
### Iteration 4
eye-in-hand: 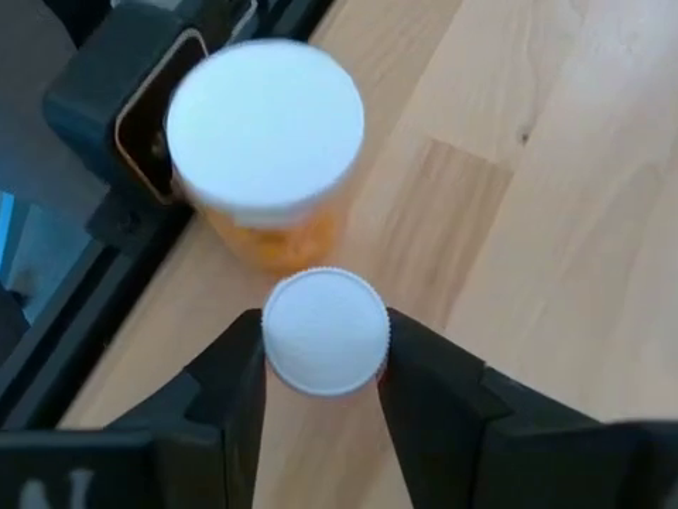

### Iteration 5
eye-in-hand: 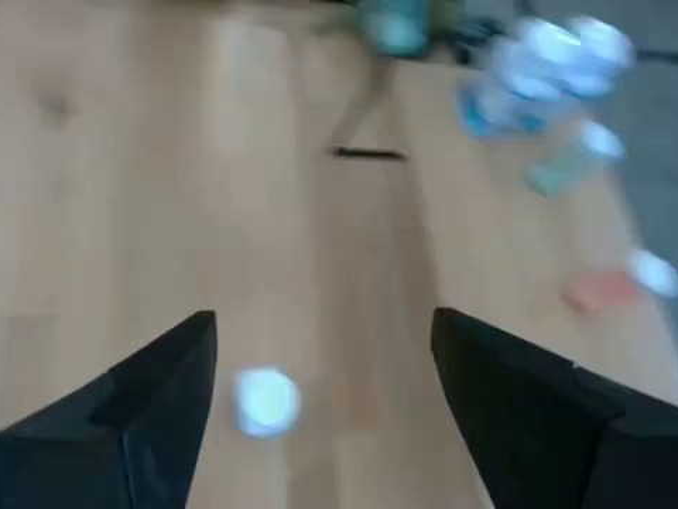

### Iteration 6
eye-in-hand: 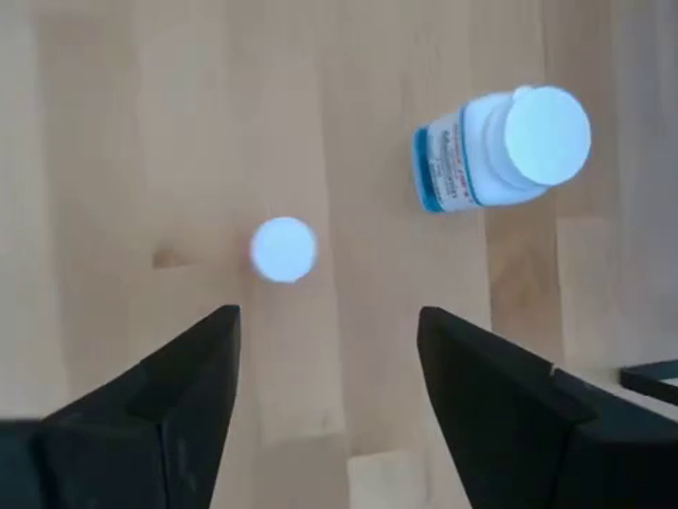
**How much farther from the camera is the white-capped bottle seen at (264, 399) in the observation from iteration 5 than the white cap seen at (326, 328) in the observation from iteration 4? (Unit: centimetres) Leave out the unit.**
23.3

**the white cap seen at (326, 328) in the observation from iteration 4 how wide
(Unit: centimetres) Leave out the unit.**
2.6

